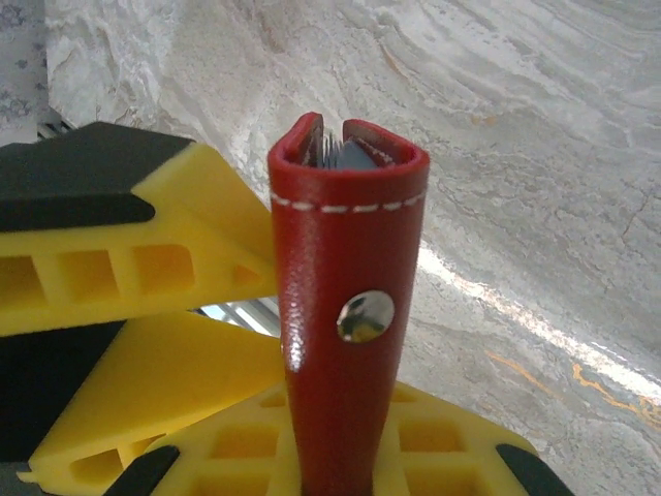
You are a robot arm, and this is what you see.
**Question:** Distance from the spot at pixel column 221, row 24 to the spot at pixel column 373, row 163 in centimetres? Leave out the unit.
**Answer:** 29

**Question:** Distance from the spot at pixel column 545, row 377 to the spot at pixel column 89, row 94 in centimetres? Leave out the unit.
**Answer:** 52

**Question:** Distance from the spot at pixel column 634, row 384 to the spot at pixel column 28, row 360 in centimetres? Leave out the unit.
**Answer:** 23

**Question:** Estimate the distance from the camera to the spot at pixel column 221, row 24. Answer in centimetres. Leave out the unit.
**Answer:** 29

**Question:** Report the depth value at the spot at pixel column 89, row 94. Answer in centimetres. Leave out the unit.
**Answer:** 46

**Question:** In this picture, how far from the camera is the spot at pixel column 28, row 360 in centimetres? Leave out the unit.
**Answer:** 11

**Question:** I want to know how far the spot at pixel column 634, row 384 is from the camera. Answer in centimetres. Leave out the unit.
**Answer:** 17

